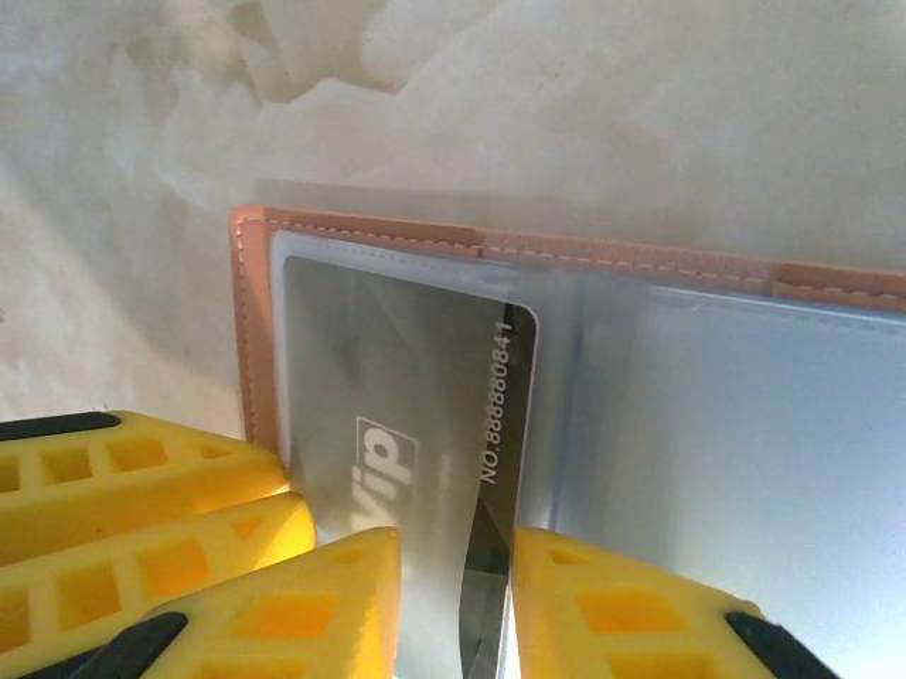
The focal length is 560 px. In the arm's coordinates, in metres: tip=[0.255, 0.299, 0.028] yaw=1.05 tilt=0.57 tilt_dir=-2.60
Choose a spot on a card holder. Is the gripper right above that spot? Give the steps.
Card holder: at (715, 423)
Spot straight below the gripper: (468, 544)
Gap right in the picture: about 0.037 m
Gap up in the picture: about 0.024 m
Picture right, in the arm's axes = (cos(yaw), sin(yaw)) = (cos(1.05), sin(1.05)) = (0.498, 0.867)
Picture up, in the arm's axes = (-sin(yaw), cos(yaw)) = (-0.867, 0.498)
Move = gap right * picture right + gap up * picture up = 0.037 * (0.498, 0.867) + 0.024 * (-0.867, 0.498) = (-0.002, 0.044) m
Target = tip + move = (0.255, 0.299) + (-0.002, 0.044) = (0.253, 0.343) m
Distance to move = sqrt((-0.002)^2 + 0.044^2) = 0.044 m
Lined up (within 0.02 m)? 0.044 >= 0.02, so no
